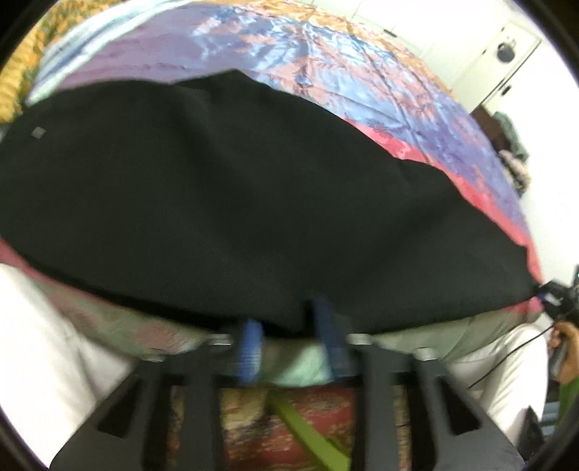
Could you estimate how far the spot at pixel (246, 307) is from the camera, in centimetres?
10.4
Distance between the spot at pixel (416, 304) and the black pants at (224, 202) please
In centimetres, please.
15.0
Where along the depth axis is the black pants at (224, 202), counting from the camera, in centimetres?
13.6
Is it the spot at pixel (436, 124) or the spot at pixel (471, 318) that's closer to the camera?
spot at pixel (471, 318)
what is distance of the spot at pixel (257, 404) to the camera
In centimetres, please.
47.4
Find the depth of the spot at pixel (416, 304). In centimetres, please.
13.8
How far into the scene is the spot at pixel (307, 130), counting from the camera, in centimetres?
19.0
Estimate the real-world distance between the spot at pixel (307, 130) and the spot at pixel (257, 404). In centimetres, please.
61.6
